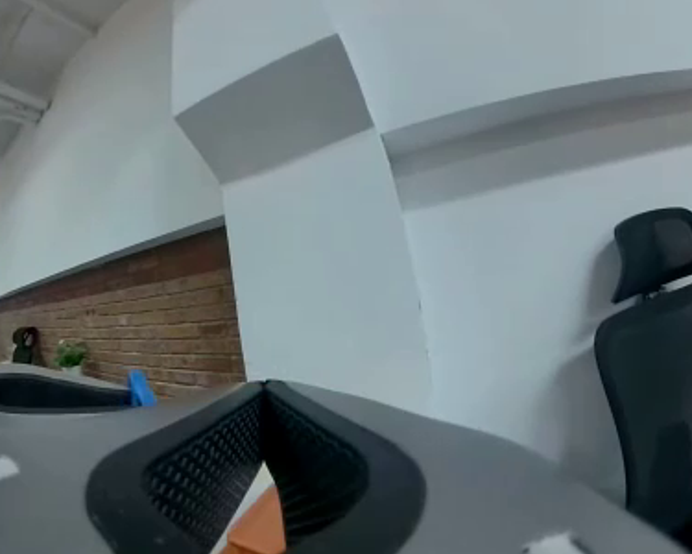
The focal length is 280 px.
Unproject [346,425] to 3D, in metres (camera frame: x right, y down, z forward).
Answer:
(0.001, 0.044, 0.080)

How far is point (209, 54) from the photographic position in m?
0.454

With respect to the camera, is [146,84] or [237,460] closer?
[237,460]

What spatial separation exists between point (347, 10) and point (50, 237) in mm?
1766

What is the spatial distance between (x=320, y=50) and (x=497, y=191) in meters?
0.522

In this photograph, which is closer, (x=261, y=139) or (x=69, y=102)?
(x=261, y=139)

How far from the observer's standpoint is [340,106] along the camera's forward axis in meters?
0.501

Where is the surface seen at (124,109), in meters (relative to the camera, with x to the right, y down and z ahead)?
(-0.921, -0.720, 0.808)

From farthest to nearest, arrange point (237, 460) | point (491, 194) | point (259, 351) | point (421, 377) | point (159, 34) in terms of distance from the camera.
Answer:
1. point (159, 34)
2. point (491, 194)
3. point (259, 351)
4. point (421, 377)
5. point (237, 460)

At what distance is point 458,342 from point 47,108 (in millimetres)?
2865

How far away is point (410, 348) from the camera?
53.7 cm

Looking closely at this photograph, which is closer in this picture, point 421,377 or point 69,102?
point 421,377

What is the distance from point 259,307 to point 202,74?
1.816 feet

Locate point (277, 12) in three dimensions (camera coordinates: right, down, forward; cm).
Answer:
(-10.9, -54.9, 41.5)

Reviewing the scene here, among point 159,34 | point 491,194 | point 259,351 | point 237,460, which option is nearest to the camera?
point 237,460

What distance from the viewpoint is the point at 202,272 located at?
0.873 metres

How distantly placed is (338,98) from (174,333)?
0.954 metres

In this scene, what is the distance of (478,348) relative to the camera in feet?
2.236

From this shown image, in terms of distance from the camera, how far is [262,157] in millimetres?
580

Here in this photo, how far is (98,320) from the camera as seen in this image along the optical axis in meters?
1.025

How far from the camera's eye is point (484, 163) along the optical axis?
2.173 ft

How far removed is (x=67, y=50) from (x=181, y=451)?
2663mm

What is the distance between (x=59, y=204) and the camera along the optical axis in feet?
3.081
